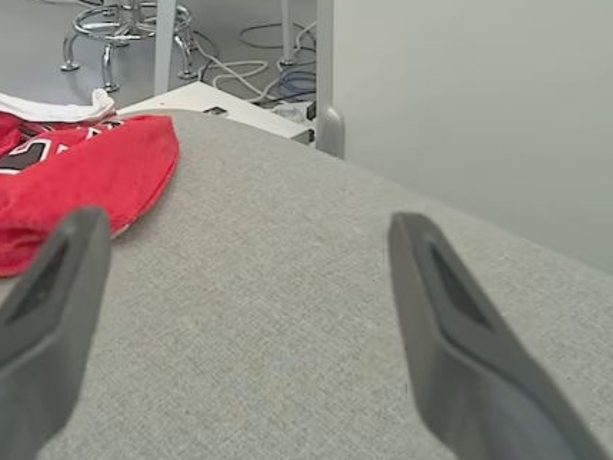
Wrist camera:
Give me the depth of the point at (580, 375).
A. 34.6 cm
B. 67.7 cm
A.
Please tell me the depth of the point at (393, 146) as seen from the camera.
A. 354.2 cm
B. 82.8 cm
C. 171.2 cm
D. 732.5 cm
B.
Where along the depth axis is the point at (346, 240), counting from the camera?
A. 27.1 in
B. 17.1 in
B.
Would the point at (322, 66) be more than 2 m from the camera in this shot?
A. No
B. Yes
A.
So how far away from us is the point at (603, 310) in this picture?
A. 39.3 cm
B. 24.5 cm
A.
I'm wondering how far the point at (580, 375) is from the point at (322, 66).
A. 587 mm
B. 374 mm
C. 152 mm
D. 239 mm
A.
